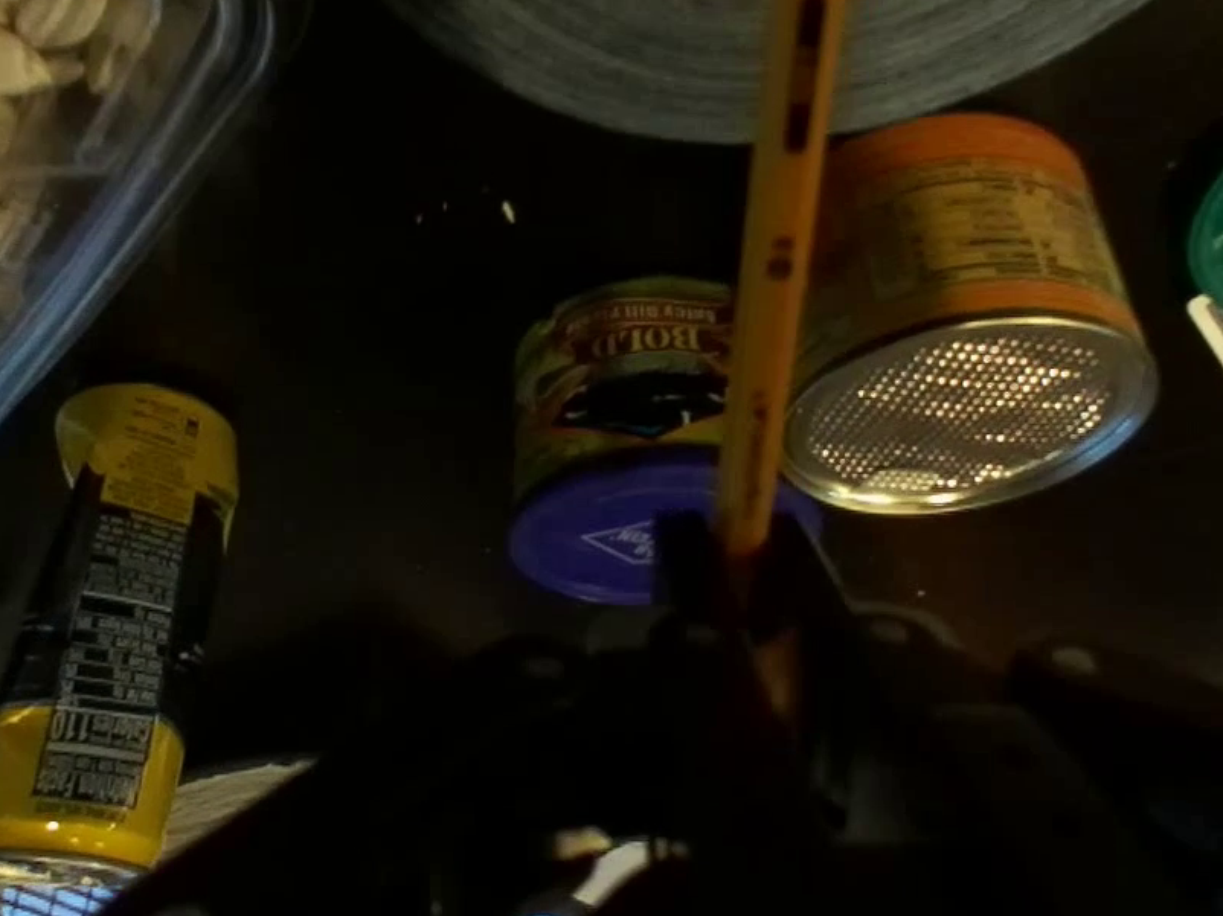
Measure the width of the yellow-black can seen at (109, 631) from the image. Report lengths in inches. Around 1.8 in
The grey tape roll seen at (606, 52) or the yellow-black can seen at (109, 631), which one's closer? The grey tape roll
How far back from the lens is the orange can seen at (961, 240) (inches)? Around 9.3 in
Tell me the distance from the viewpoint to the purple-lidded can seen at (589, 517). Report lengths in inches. Around 11.7 in
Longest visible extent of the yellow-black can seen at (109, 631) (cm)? Around 14.3 cm
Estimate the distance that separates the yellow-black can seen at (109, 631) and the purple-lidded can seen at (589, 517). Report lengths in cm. Around 13.6 cm
